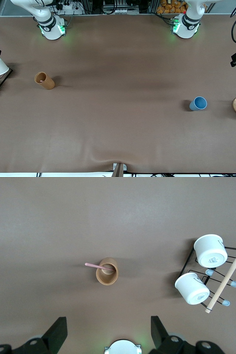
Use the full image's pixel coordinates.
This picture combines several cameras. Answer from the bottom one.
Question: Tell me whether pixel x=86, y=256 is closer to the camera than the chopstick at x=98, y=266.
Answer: no

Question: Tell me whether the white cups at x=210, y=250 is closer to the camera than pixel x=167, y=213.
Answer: yes

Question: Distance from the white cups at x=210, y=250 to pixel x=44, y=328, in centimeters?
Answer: about 79.0 cm

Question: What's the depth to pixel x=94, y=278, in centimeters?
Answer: about 64.0 cm

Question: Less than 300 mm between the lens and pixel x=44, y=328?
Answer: no

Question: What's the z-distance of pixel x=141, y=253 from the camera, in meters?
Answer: about 0.615 m

